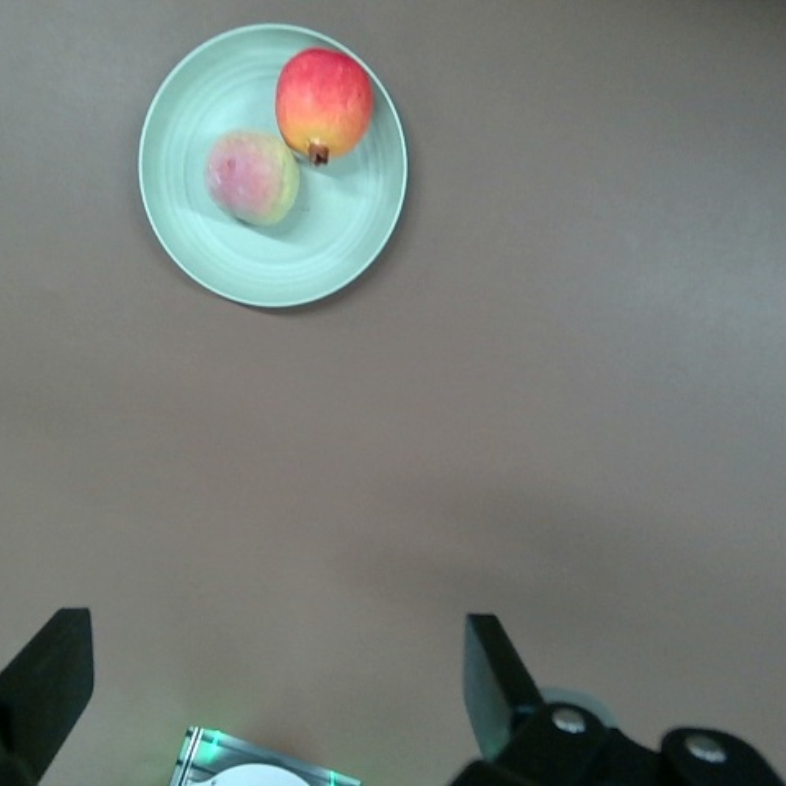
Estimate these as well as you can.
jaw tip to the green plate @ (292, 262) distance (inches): 17.1
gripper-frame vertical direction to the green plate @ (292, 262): up
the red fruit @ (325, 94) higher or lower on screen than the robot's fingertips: higher
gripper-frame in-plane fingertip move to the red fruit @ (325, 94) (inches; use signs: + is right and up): (0.5, 9.7)
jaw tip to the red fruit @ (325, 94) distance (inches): 16.5
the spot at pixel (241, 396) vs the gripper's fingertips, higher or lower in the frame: higher
